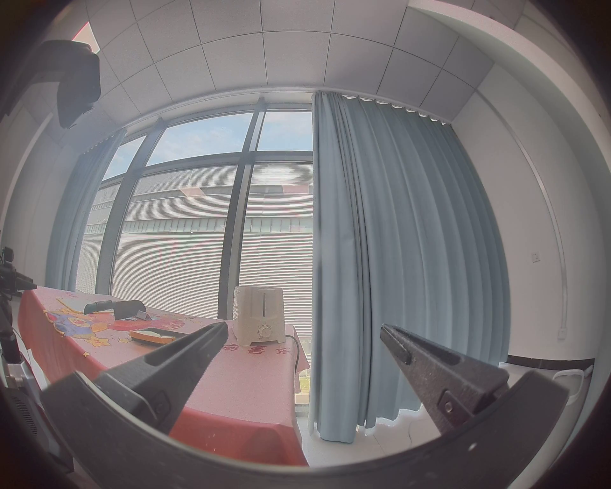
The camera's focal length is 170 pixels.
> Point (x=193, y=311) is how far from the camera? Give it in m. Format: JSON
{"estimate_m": 1.006}
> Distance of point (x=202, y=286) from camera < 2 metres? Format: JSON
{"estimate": true}
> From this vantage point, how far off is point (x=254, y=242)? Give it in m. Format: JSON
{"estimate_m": 1.165}
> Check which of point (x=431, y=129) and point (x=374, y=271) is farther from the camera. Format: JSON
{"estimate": "point (x=431, y=129)"}
